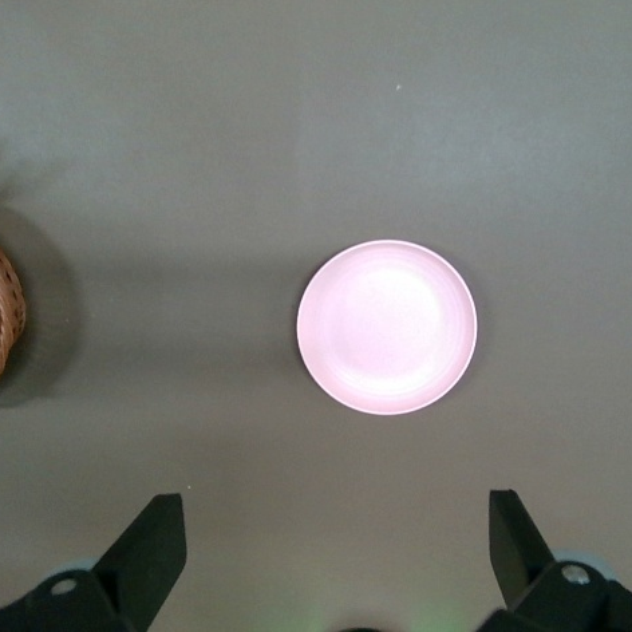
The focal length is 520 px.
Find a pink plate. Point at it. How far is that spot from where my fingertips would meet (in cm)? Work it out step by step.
Where the fingertips would meet: at (337, 501), depth: about 16.4 cm
Pink plate: at (387, 309), depth: about 58.1 cm
Ahead = object depth - fingertip depth = 58.1 - 16.4 = 41.7 cm
Right of the fingertips: about 2.9 cm
Down from the fingertips: about -6.3 cm
Straight-line distance = sqrt(ahead^2 + right^2 + down^2) = sqrt(41.7^2 + 2.9^2 + (-6.3)^2) = 42.3 cm
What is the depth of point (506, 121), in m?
0.544
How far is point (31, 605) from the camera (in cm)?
9.8
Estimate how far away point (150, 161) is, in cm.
55.7
